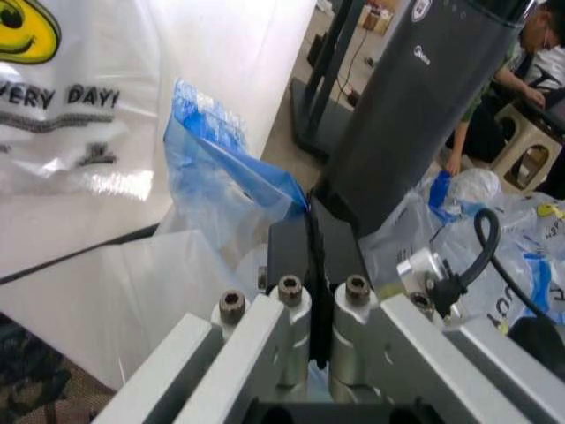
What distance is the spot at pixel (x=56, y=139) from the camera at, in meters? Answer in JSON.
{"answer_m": 0.344}
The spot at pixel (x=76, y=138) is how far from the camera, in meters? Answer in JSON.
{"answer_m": 0.357}
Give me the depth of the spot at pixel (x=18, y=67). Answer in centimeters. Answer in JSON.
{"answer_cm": 29.1}
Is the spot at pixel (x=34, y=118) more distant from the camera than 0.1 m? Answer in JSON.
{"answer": true}
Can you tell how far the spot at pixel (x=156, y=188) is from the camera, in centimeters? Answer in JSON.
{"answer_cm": 55.4}
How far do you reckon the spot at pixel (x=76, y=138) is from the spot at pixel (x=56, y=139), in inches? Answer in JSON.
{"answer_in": 0.8}
